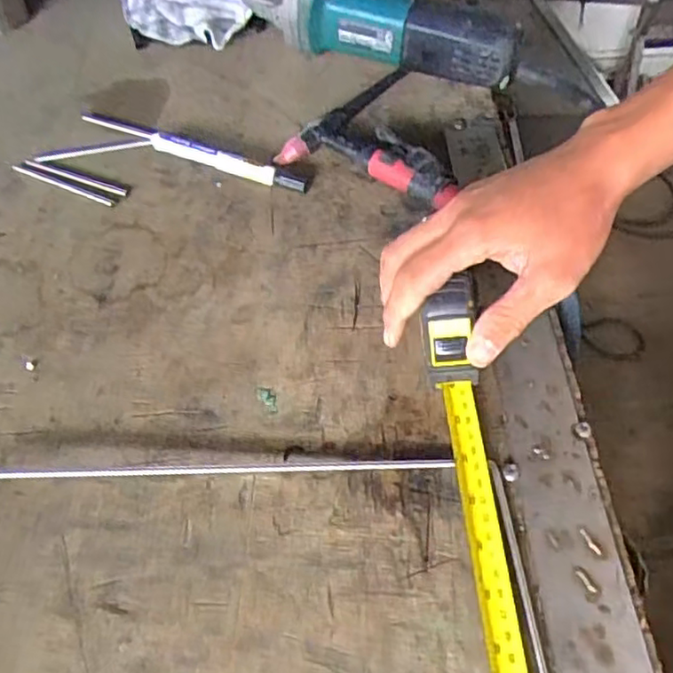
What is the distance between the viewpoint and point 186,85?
60.4 cm

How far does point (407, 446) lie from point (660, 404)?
3.590ft

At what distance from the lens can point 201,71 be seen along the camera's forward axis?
0.622 m

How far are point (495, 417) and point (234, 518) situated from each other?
0.551 feet

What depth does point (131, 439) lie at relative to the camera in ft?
1.269

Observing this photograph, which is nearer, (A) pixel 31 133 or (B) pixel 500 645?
(B) pixel 500 645

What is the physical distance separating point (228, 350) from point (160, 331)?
0.051 meters

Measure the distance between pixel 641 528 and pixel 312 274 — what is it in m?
0.942

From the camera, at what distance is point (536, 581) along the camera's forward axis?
0.336 metres

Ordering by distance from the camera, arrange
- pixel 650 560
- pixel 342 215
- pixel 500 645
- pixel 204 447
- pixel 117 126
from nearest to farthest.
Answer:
pixel 500 645, pixel 204 447, pixel 342 215, pixel 117 126, pixel 650 560

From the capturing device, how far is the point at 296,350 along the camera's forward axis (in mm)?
426

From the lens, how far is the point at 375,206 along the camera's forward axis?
50.8 centimetres

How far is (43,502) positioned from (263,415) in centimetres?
13.3

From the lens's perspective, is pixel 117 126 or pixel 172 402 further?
pixel 117 126

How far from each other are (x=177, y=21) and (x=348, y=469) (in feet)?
1.686

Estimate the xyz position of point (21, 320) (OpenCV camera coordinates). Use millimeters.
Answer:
(-213, -11, 434)

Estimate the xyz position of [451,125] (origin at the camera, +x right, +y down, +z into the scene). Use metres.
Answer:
(0.102, -0.186, 0.566)

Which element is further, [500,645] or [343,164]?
[343,164]

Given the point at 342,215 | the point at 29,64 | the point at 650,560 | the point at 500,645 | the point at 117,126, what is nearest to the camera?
the point at 500,645

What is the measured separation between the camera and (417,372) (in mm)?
414

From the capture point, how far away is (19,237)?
48.4 centimetres

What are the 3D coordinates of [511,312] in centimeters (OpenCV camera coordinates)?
(9.7, -1.3, 35.4)

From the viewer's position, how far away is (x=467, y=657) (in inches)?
12.41
